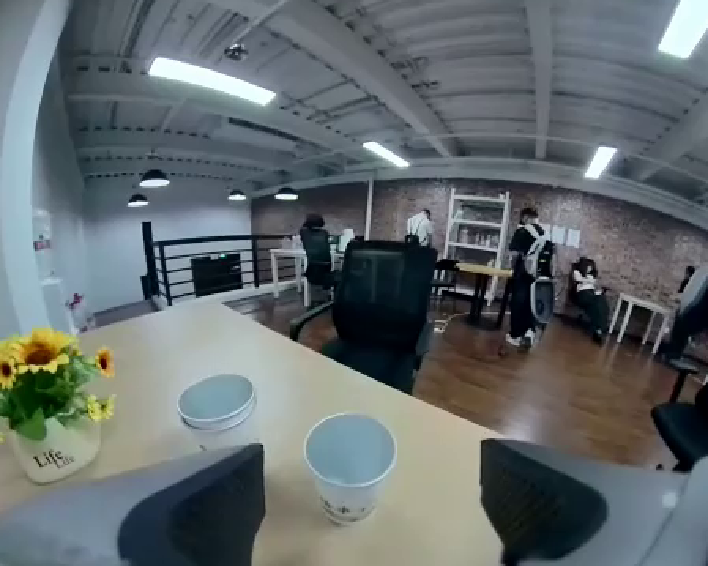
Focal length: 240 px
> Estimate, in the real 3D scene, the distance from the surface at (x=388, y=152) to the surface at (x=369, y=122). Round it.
0.7 m
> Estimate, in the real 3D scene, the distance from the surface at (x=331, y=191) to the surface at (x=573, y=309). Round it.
5.5 m
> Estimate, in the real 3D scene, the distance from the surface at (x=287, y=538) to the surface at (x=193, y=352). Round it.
0.4 m
